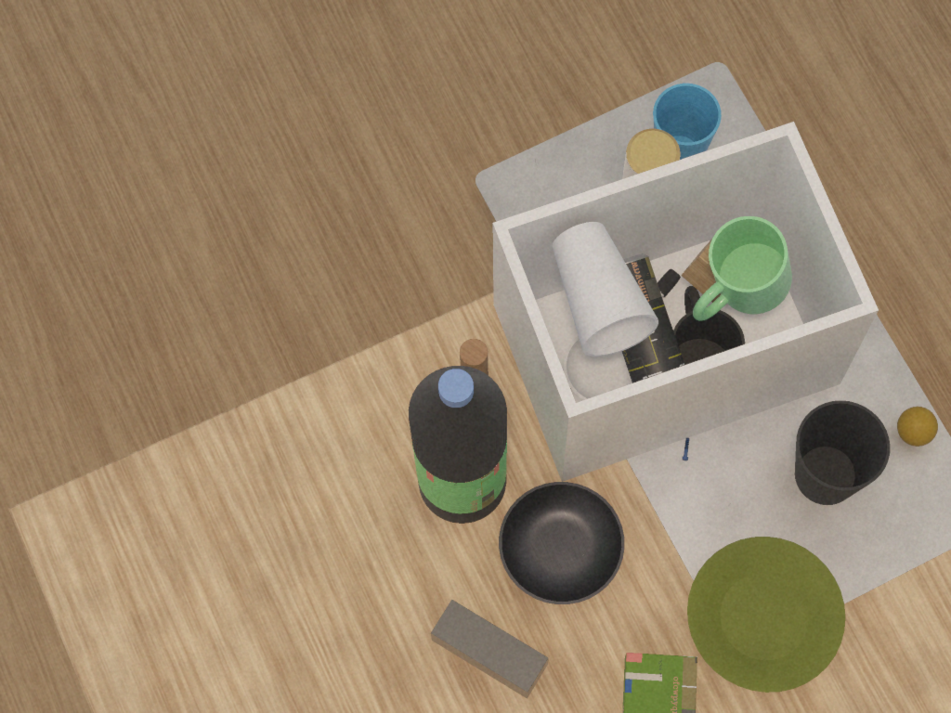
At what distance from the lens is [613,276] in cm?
186.9

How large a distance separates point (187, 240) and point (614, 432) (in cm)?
127.5

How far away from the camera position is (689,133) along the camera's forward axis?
2.128m

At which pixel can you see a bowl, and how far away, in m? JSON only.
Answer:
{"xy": [561, 543], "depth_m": 2.002}

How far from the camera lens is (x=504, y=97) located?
3103mm

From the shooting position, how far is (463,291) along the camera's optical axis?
3.003m

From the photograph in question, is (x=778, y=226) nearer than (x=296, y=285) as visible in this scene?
Yes

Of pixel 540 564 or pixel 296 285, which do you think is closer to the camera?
pixel 540 564

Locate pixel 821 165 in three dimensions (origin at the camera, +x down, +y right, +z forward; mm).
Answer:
(-287, 521, 3061)

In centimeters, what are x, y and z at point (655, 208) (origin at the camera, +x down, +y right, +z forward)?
(-14.3, 17.3, 195.8)

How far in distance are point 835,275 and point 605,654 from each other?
1.401ft

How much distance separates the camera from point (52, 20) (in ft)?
10.349

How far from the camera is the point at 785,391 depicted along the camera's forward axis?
200.0 cm

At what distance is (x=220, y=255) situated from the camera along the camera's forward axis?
9.928ft

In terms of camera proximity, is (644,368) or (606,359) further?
(606,359)

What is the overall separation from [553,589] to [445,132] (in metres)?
1.248

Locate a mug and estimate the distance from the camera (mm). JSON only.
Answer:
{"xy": [747, 266], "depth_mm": 1964}

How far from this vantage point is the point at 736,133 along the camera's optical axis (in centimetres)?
214.3

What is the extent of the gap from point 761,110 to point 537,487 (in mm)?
1260
